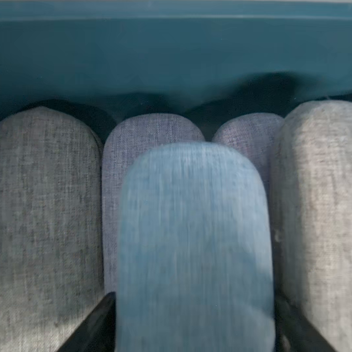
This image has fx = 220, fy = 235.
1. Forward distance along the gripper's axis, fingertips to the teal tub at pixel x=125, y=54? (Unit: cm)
3.7 centimetres forward.
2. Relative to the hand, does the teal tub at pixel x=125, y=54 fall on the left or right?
Left, judging by the image.
